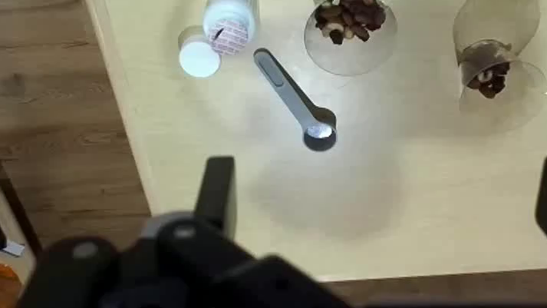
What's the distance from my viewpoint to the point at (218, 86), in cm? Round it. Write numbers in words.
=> sixty-four centimetres
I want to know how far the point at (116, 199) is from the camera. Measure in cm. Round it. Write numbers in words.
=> one hundred eighty-two centimetres
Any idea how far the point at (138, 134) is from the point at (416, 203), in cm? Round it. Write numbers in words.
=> thirty-seven centimetres
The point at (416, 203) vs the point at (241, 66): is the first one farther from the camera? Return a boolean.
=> true
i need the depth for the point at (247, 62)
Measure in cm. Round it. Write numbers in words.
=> sixty-two centimetres
